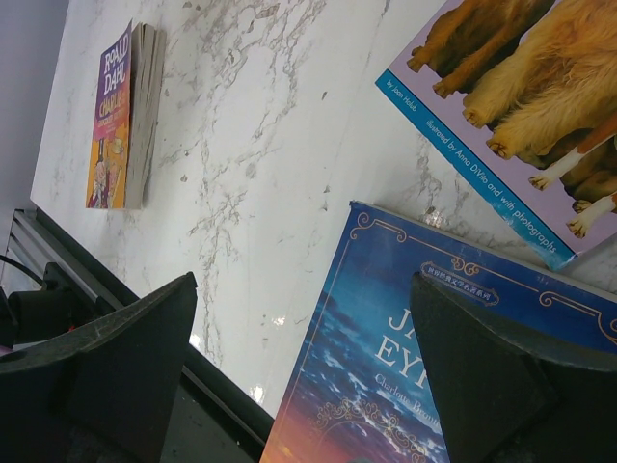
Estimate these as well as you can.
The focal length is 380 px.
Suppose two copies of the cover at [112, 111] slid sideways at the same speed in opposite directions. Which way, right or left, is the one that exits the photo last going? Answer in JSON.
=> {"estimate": "right"}
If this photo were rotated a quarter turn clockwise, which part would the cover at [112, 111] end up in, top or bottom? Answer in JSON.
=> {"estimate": "top"}
